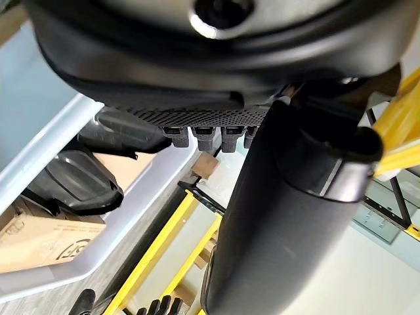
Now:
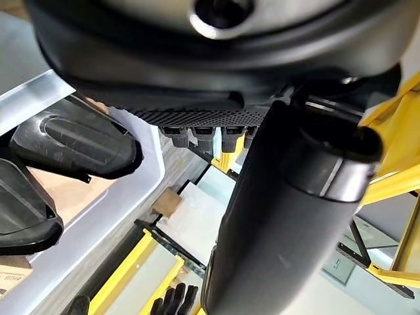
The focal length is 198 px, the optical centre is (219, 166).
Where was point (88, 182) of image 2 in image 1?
[136, 158]
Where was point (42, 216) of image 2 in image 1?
[107, 187]
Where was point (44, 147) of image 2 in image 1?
[100, 134]
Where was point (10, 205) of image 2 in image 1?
[84, 180]
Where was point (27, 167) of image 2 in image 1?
[93, 153]
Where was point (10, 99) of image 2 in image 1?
[72, 106]
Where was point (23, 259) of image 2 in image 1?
[99, 217]
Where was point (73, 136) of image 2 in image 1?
[119, 122]
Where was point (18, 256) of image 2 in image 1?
[95, 215]
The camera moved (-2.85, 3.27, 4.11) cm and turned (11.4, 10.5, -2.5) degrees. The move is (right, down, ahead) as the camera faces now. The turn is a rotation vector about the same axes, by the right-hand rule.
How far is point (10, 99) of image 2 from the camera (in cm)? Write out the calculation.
In image 1: (72, 106)
Lens distortion: too large to triangulate
Depth by eye ~ 22.2 cm
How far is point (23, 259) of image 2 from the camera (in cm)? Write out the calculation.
In image 1: (99, 217)
Lens distortion: small
Corrected for the turn = (99, 217) rotated by (-11.4, -10.5, 2.5) degrees = (25, 266)
Parallax in y = 266 - 259 = 7 px, too small to triangulate
Depth by eye ~ 40.9 cm
